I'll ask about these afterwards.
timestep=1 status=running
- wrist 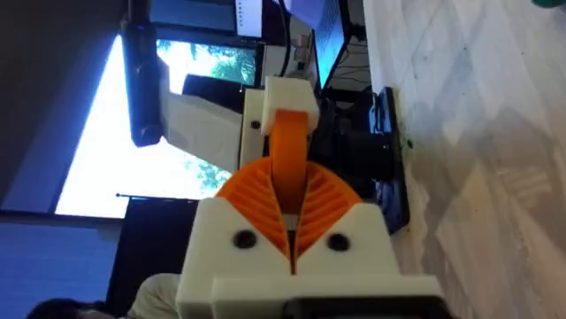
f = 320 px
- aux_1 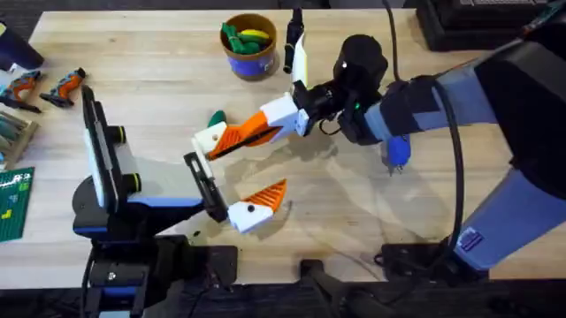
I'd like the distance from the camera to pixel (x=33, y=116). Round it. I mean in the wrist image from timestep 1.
around 2.7m
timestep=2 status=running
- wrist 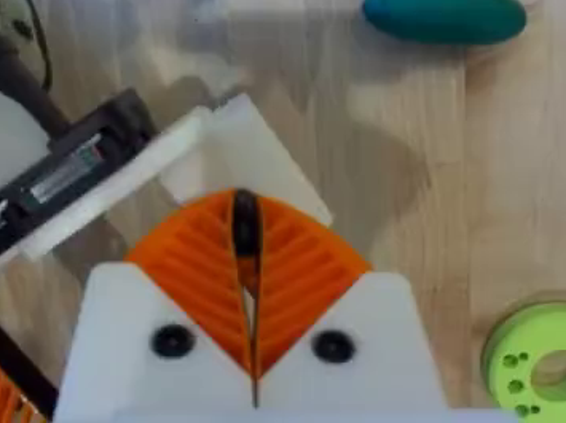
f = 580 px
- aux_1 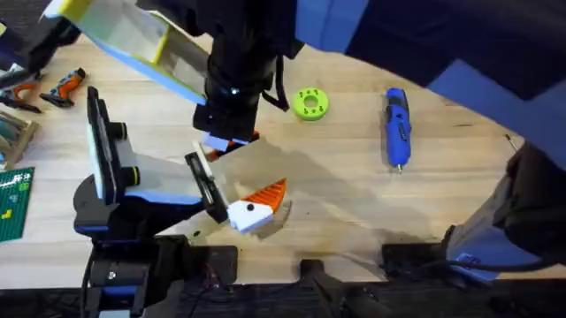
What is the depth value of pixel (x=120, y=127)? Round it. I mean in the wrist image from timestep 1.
around 2.8m
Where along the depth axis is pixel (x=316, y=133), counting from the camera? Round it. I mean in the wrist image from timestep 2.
around 0.4m
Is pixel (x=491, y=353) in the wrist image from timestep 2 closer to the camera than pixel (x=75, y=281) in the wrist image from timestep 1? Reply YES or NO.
YES
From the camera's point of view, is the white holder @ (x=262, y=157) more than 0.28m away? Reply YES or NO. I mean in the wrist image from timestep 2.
NO
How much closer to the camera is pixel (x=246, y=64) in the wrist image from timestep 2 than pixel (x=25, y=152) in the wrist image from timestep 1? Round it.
2.2m
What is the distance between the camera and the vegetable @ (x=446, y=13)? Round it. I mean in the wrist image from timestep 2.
around 0.3m
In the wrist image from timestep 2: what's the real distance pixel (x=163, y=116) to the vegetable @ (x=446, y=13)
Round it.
around 0.2m
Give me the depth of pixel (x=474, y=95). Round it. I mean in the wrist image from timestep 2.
around 0.4m
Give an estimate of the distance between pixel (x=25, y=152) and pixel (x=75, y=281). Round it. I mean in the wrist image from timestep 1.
around 1.1m
